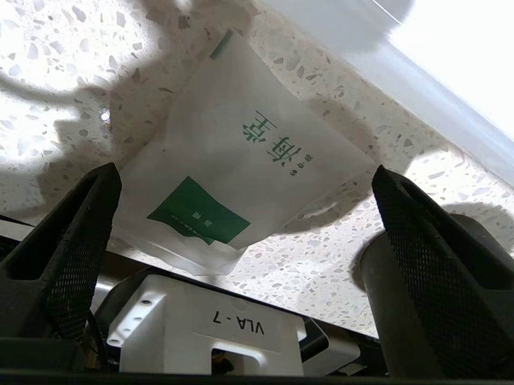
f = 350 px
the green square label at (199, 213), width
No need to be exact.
To grasp the green square label at (199, 213), the gripper must open about 3 centimetres.
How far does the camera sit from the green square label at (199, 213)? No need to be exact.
The distance from the camera to the green square label at (199, 213) is 13 centimetres.
